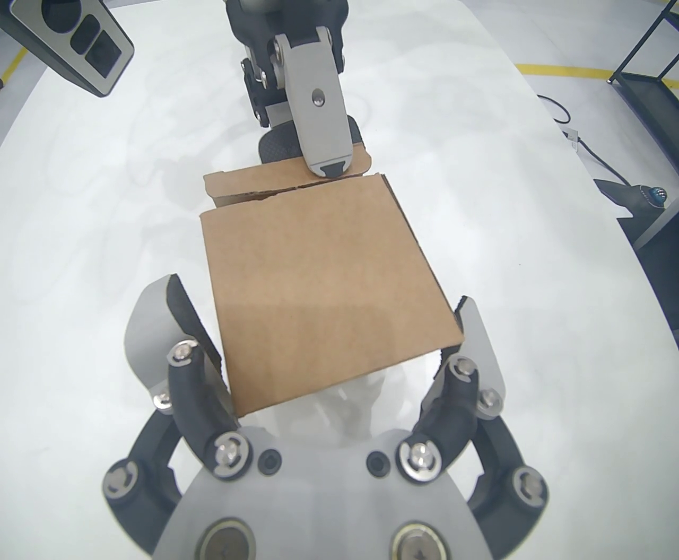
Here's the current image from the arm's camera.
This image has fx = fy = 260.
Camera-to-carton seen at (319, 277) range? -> Roughly 3.9 inches.
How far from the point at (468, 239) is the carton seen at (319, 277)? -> Close to 6.1 inches.
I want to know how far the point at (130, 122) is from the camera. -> The camera is 9.3 inches from the point at (130, 122).
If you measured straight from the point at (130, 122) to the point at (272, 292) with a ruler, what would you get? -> That's roughly 10.8 inches.
